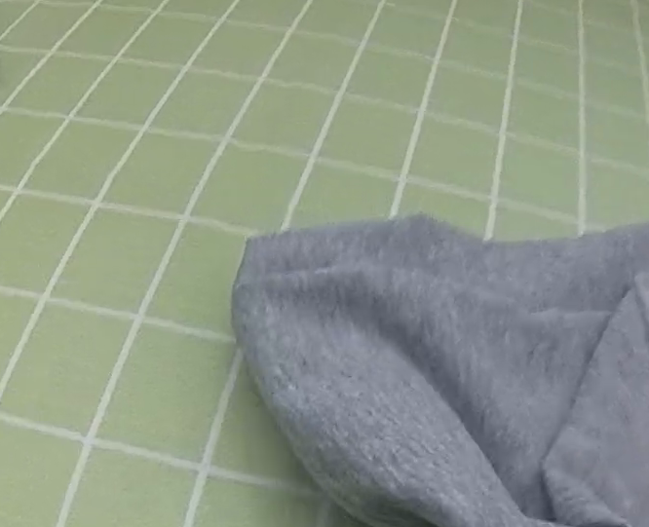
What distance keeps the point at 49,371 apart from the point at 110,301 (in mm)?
33

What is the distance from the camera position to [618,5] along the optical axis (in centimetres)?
43.2

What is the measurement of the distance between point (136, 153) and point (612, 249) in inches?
7.73

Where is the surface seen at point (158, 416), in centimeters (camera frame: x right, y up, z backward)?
(-5.3, -4.6, -22.2)

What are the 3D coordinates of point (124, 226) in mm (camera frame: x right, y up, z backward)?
(-77, 16, -272)

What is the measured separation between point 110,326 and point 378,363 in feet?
0.343

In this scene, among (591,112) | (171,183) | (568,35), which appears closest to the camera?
(171,183)

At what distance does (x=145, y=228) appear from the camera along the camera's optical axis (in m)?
0.273

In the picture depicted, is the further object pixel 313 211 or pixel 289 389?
pixel 313 211

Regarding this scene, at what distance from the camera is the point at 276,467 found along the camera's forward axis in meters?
0.212

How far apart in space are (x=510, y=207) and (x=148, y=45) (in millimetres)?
198

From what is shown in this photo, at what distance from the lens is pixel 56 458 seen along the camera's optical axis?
0.692 feet

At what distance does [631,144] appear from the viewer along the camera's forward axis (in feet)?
1.092

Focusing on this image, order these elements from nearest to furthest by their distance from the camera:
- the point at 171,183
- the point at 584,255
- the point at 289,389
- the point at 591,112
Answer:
the point at 289,389 → the point at 584,255 → the point at 171,183 → the point at 591,112

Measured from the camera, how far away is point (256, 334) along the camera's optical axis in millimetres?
195

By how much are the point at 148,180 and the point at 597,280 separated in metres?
0.179

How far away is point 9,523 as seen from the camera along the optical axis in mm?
196

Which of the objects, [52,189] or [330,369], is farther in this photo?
[52,189]

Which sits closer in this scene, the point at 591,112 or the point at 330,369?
the point at 330,369

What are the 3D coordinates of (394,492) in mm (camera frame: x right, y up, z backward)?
(14, -50, -154)

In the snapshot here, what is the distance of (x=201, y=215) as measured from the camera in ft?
0.912

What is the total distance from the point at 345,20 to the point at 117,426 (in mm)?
249

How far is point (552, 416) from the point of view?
209 millimetres
